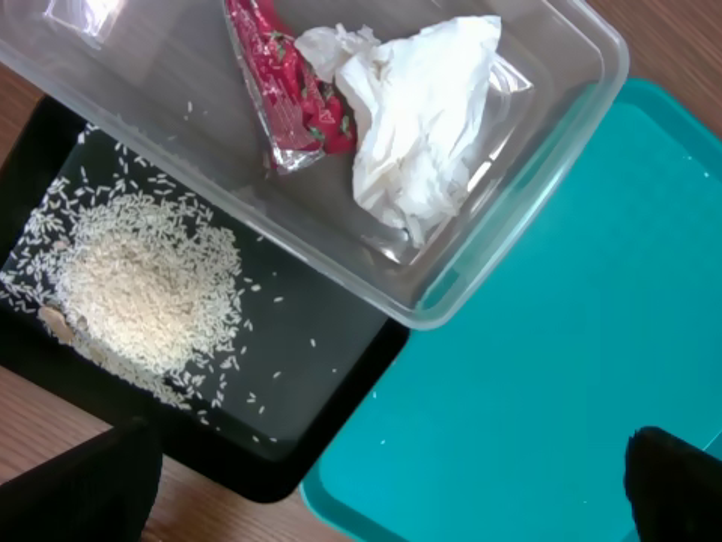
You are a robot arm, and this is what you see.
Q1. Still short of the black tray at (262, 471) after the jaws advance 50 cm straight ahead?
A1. No

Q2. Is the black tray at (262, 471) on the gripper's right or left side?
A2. Left

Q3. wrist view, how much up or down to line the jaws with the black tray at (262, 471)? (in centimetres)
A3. Down by 23.8 cm

